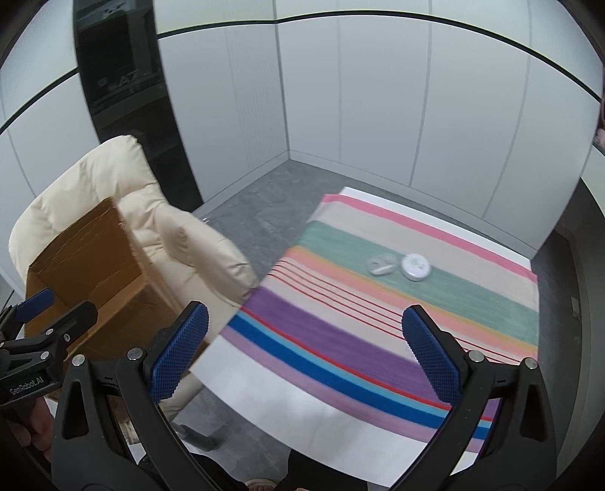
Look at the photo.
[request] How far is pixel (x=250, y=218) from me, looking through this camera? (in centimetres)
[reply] About 122.4cm
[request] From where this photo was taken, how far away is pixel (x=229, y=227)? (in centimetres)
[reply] About 119.3cm
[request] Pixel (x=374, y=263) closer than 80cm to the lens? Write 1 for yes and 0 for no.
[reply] 1
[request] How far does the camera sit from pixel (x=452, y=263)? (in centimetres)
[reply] About 39.6cm
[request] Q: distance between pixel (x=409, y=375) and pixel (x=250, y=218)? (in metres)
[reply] About 1.093m
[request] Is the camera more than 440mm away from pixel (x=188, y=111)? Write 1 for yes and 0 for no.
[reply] 1
